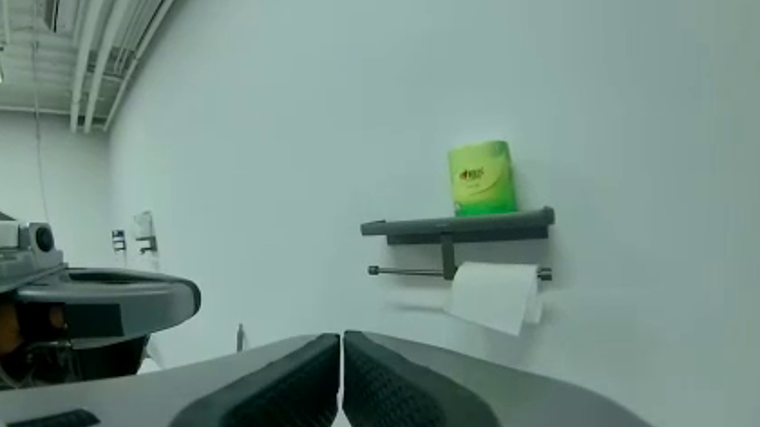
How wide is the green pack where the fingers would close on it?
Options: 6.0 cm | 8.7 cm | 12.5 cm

8.7 cm

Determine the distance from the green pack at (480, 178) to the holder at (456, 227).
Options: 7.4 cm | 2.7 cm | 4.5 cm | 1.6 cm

7.4 cm

